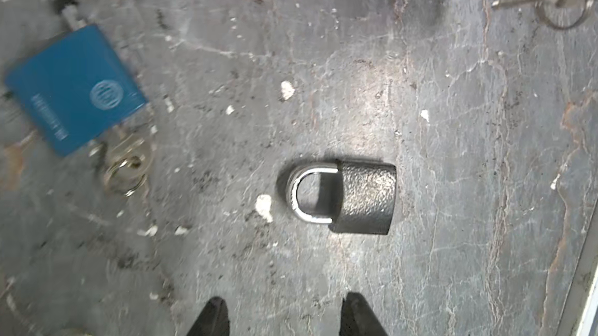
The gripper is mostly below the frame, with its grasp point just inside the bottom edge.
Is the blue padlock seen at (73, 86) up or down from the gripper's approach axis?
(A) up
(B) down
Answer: (A) up
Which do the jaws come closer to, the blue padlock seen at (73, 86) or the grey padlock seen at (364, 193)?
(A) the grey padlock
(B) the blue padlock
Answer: (A) the grey padlock
